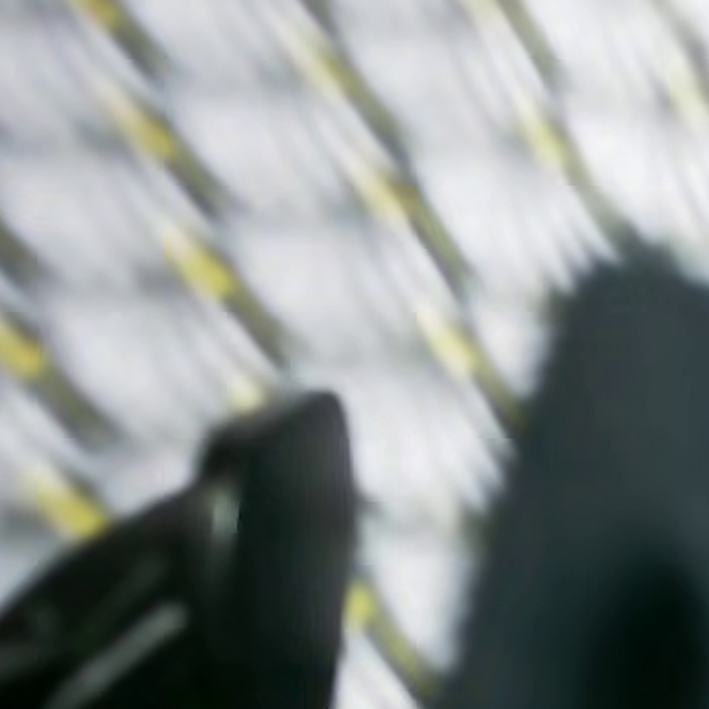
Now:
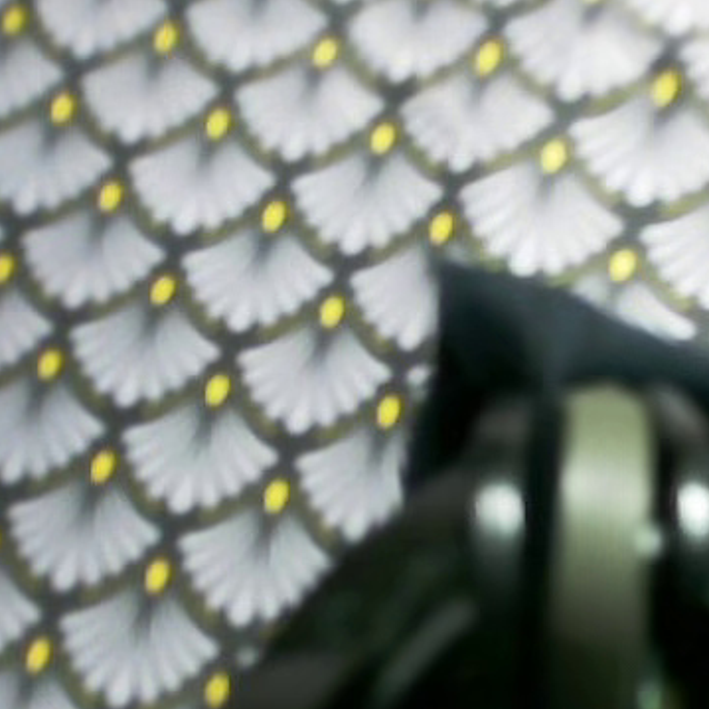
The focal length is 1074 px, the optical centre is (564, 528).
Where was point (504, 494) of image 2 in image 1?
moved
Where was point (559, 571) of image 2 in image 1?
moved
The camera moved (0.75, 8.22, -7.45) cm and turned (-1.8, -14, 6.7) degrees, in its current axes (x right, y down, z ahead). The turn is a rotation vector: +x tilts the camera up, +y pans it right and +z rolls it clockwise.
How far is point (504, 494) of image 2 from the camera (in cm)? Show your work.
In image 1: it moved, so can't triangulate
Estimated depth: about 10.1 cm
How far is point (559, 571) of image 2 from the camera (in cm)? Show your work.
In image 1: it moved, so can't triangulate
Estimated depth: about 10.0 cm
